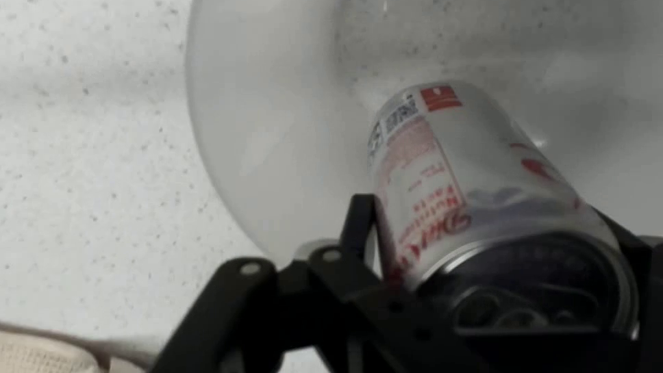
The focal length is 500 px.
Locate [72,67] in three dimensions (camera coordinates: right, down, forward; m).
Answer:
(-0.119, -0.055, 0.239)

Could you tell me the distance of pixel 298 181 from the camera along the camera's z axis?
19.2cm

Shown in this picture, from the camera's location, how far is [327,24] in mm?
222

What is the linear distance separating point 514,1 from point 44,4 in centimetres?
20.6

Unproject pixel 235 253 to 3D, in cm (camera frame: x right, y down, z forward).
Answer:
(-5.6, 3.9, 30.3)

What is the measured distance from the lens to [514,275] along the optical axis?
0.382 ft

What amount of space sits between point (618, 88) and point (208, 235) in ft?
0.750

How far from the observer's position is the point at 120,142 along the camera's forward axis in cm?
26.1

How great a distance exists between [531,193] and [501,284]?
2.4cm

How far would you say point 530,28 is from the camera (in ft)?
0.740

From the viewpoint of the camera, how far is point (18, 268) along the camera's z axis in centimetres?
30.7

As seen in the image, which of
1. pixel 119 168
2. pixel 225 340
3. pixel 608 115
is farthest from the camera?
pixel 119 168

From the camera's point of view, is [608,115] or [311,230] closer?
[311,230]

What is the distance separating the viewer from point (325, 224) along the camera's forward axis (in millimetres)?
199

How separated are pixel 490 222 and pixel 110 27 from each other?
19.3cm

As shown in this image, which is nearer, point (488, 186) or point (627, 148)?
point (488, 186)

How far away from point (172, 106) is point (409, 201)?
0.157 meters

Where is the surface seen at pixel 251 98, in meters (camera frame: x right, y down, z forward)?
(-0.027, -0.030, 0.170)

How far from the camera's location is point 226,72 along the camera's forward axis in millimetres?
157

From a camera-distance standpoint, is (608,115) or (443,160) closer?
(443,160)

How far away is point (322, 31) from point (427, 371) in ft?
0.578

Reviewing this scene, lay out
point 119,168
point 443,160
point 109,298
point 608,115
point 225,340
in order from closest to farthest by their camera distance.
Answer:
point 225,340 < point 443,160 < point 608,115 < point 119,168 < point 109,298

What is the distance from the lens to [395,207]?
14.2 cm
